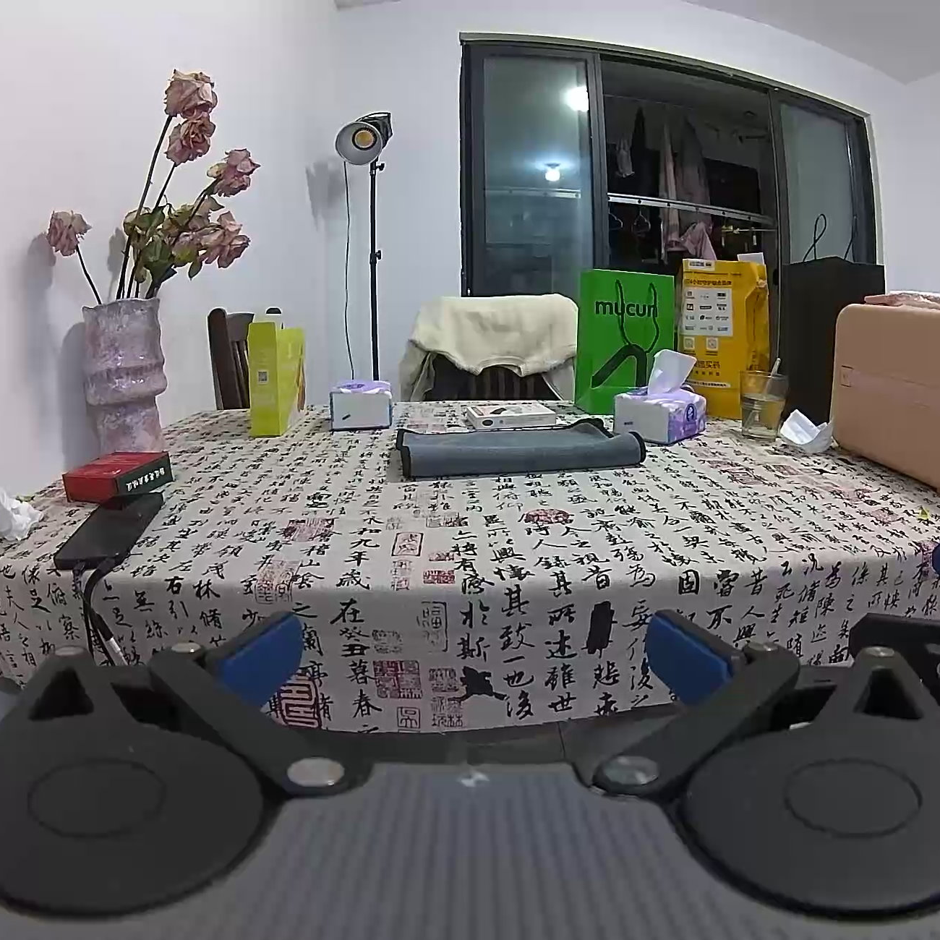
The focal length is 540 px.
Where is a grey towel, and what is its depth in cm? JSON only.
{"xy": [580, 445], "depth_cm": 62.6}
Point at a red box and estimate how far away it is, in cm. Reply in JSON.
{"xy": [115, 474], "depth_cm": 50.3}
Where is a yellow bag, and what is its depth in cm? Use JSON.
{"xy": [725, 295], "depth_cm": 89.8}
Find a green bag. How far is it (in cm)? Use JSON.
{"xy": [625, 308], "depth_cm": 92.7}
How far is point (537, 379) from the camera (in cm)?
181.6
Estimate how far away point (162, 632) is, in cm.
36.9
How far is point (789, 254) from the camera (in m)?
2.294
